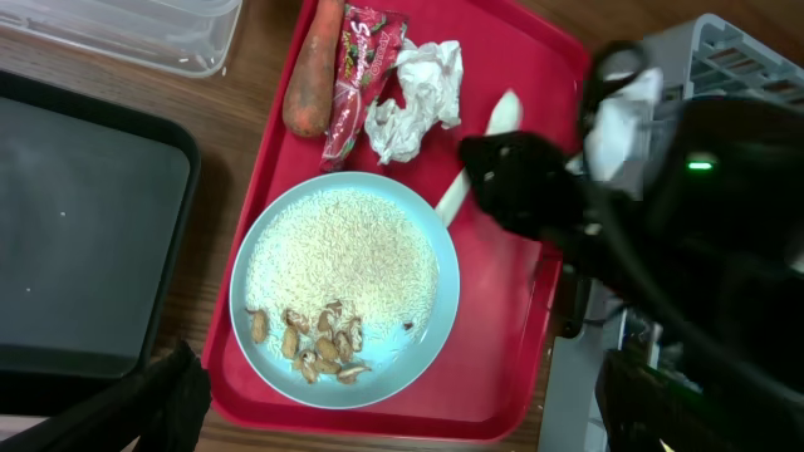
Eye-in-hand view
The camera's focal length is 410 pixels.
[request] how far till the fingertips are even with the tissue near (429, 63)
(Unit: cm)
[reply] 27.3
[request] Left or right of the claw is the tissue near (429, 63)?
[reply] right
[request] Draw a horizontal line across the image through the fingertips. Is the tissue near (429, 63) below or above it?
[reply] above
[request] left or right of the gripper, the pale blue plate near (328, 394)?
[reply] left
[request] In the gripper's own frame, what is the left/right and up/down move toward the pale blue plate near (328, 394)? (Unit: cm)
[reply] left by 5.9 and down by 18.8
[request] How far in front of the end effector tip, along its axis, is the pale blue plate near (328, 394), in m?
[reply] 0.158
